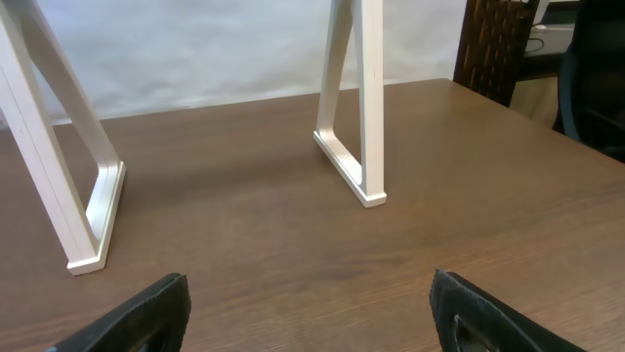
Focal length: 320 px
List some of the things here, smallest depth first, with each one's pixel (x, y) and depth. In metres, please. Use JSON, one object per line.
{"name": "white wooden frame", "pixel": [25, 34], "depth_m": 0.259}
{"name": "white wooden frame", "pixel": [366, 181], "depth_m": 0.353}
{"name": "black office chair", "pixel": [592, 74], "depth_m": 0.693}
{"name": "brown woven panel", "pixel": [495, 33], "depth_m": 0.721}

